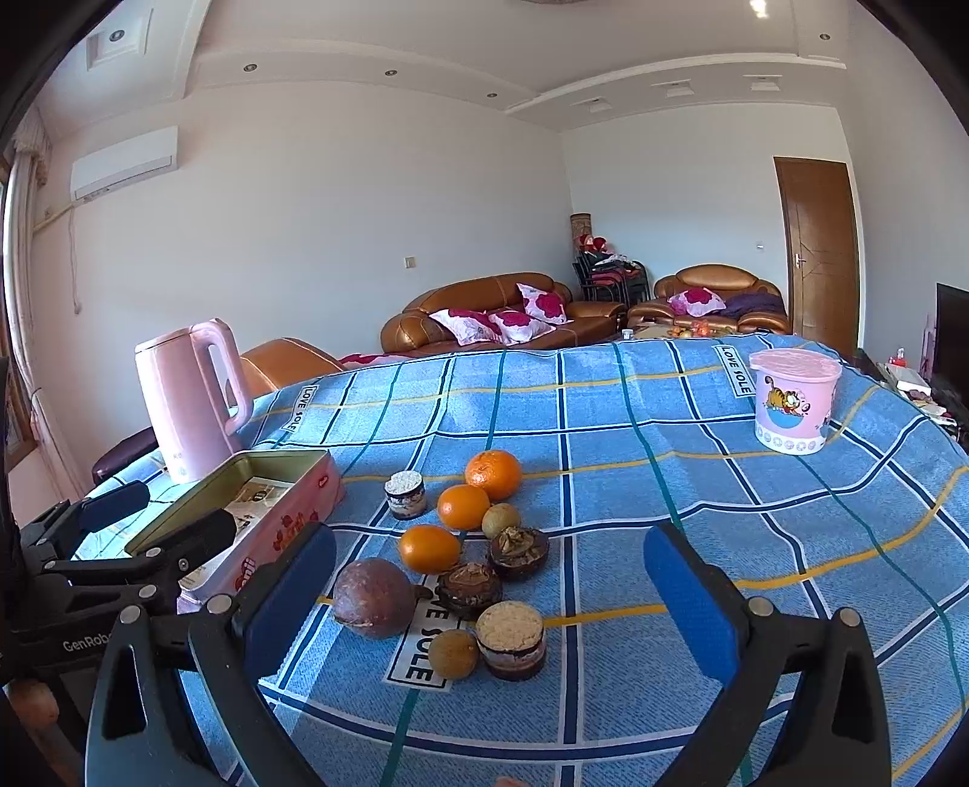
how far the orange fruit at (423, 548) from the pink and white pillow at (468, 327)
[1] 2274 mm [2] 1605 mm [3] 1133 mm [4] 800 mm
1
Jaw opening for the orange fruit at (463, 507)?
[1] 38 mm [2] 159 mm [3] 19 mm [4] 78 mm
1
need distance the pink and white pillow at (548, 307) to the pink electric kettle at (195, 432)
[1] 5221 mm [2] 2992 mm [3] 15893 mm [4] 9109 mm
2
